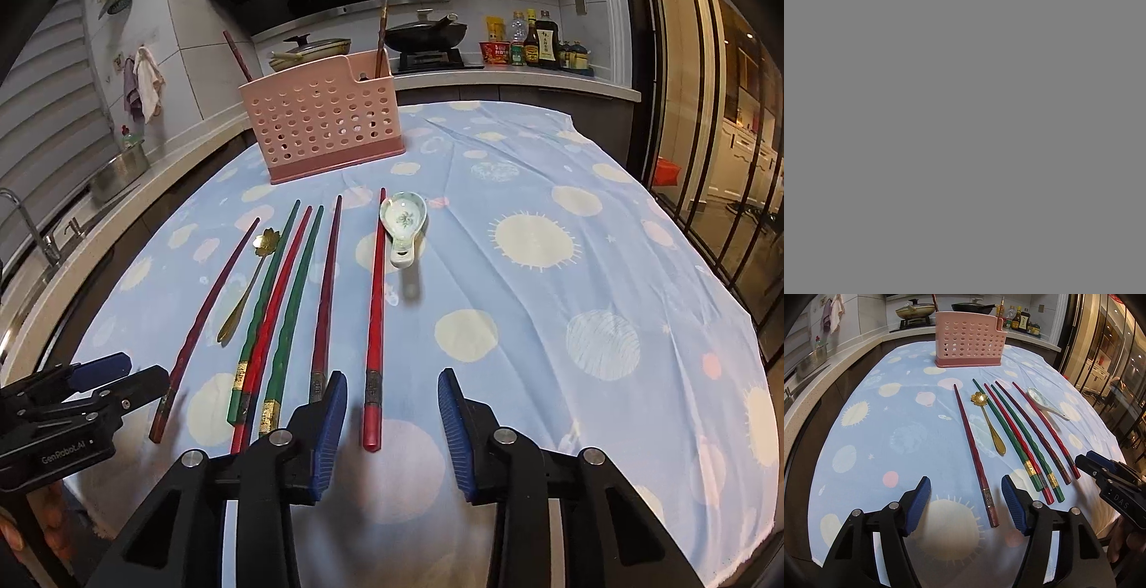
Quick one: depth of the dark maroon chopstick @ (1036, 431)? In inches, please. 7.6
From the camera, how far is the red chopstick @ (1022, 441)? In inches, please. 6.9
In terms of depth, which comes first from the camera: the gold spoon @ (988, 421) or pixel (952, 560)? pixel (952, 560)
Let me know whether the green chopstick @ (1012, 436) is farther from the camera than 4 in. yes
Is it the case that pixel (967, 556) lies farther from the camera than pixel (974, 425)? no
farther from camera: pixel (904, 334) or pixel (853, 462)? pixel (904, 334)
